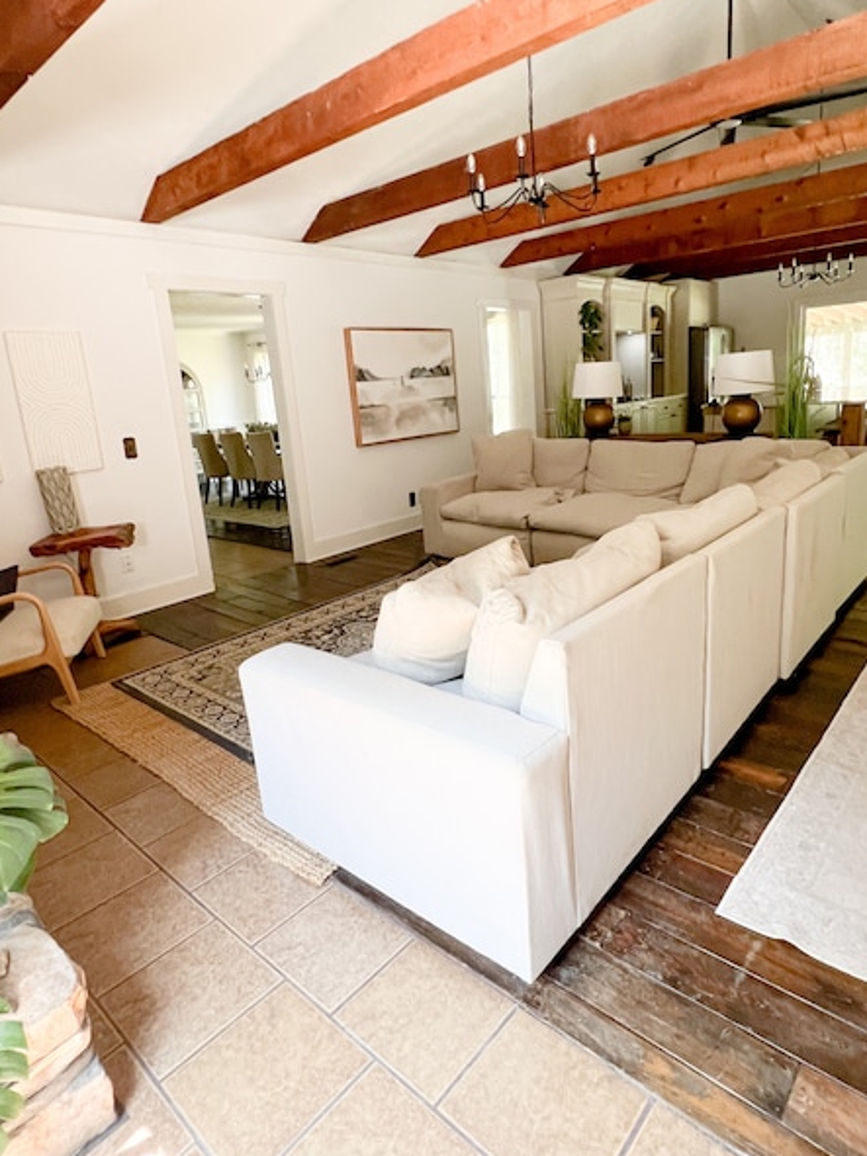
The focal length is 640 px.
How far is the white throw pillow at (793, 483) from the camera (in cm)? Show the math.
Edges: (757, 502), (816, 462)
Physical size ≈ 30.4 cm
Apparent size = sqrt((816 - 757)^2 + (502 - 462)^2) = 71 px
Depth = focal length * physical size / apparent size = 640 * 30.4 / 71 = 274.0 cm
